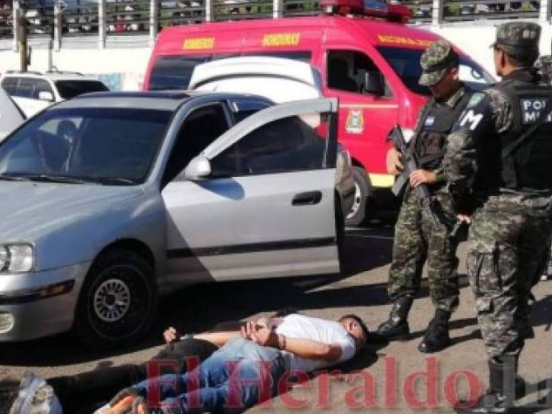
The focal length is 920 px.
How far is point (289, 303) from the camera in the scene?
6.77 metres

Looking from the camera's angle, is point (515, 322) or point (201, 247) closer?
point (515, 322)

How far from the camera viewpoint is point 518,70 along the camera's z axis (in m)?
4.31

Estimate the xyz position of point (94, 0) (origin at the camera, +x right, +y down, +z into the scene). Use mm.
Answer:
(-6223, -7086, 31744)

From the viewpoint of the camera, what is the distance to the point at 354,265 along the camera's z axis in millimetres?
8143

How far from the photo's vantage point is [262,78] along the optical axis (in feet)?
29.7

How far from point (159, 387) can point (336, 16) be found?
694 cm

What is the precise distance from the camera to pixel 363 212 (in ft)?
32.8

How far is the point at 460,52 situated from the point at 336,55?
57.9 inches

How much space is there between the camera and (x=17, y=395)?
14.1 feet

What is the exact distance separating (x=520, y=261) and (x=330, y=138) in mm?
2451

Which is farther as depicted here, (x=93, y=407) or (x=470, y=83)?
(x=470, y=83)

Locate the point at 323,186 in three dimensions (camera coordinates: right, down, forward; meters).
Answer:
(0.33, -0.14, 6.39)

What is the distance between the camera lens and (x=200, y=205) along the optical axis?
5996mm

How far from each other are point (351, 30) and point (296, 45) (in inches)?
28.2

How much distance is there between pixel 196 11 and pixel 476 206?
24.5 m

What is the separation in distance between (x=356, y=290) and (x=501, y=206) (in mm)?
2944

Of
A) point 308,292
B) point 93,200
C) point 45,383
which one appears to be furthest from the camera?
point 308,292

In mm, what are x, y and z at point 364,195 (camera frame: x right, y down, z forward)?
(953, -122, 9945)

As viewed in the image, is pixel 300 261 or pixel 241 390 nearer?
pixel 241 390

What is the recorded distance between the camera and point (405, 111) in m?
9.55

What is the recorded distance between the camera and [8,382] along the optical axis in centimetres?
504

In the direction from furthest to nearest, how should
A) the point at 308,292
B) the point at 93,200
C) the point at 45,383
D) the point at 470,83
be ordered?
the point at 470,83 → the point at 308,292 → the point at 93,200 → the point at 45,383
